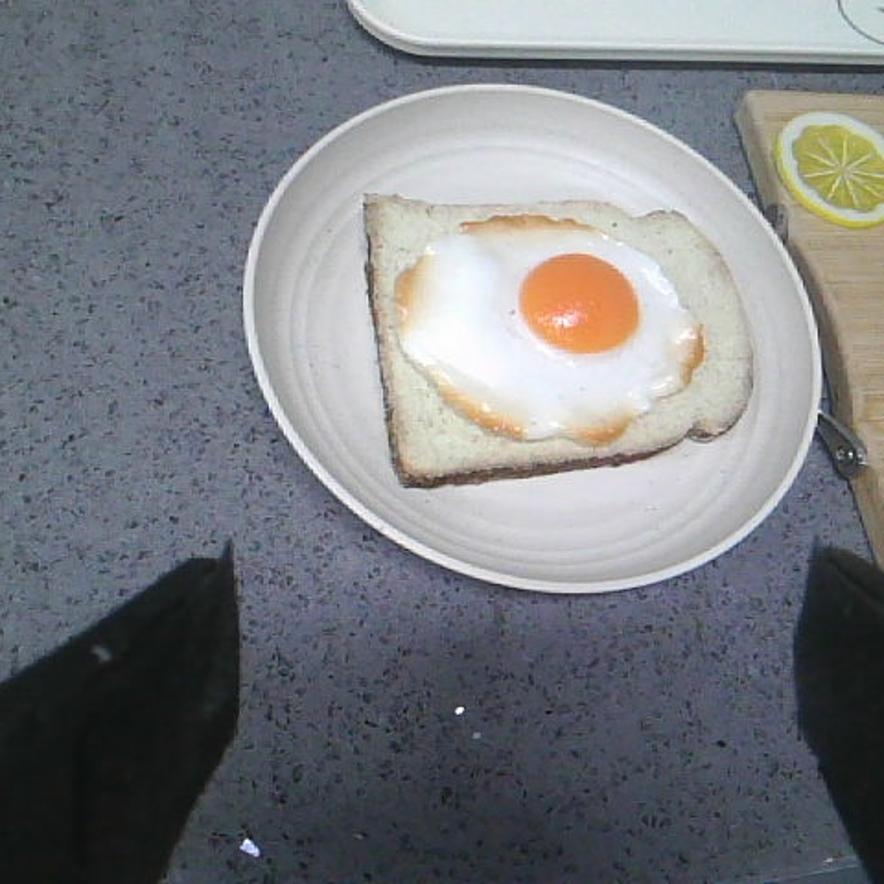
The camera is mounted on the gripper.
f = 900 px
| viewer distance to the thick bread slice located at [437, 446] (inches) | 11.2 |
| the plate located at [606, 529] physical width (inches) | 7.7 |
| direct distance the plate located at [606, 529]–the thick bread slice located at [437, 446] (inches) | 2.5 |
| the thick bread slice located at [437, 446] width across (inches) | 5.3 |
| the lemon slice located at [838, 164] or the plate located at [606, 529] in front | plate |
